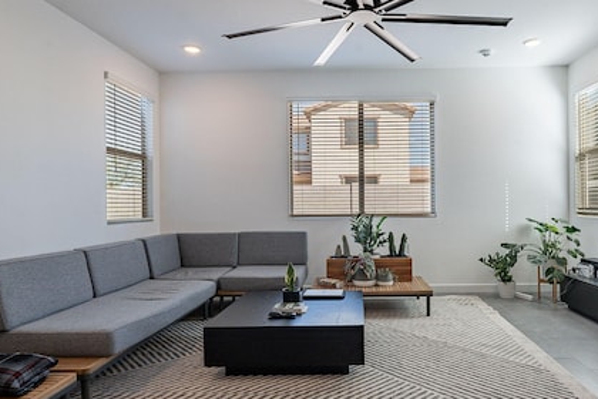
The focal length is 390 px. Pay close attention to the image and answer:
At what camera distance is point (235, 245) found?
500 centimetres

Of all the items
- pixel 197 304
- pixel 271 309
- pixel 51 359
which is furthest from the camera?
pixel 197 304

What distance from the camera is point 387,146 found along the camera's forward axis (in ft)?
16.8

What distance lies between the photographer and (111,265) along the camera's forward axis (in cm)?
367

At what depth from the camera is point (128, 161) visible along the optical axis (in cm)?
496

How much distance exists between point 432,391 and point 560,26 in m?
3.60

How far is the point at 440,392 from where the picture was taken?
2.31m

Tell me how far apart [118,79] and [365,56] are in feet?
9.01

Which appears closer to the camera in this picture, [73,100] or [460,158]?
[73,100]

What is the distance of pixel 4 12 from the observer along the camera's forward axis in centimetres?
330

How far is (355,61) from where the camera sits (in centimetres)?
484

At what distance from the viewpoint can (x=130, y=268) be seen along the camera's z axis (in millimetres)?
3930

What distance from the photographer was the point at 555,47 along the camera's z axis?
4.10m

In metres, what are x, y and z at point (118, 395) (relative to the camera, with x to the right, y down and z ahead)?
(-1.09, 1.21, 2.62)

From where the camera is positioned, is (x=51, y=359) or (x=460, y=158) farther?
(x=460, y=158)

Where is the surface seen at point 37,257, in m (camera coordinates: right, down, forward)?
(-1.75, 0.40, 2.99)

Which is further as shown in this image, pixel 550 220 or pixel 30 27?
pixel 550 220

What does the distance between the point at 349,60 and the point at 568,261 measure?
373 cm

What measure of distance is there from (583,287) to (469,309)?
1.16 metres

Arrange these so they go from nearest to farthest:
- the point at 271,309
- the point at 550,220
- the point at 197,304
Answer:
the point at 271,309
the point at 197,304
the point at 550,220

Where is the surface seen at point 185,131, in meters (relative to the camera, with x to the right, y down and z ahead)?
(-1.44, -0.89, 5.48)

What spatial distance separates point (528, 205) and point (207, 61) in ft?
14.5

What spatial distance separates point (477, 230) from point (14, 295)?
15.0 feet
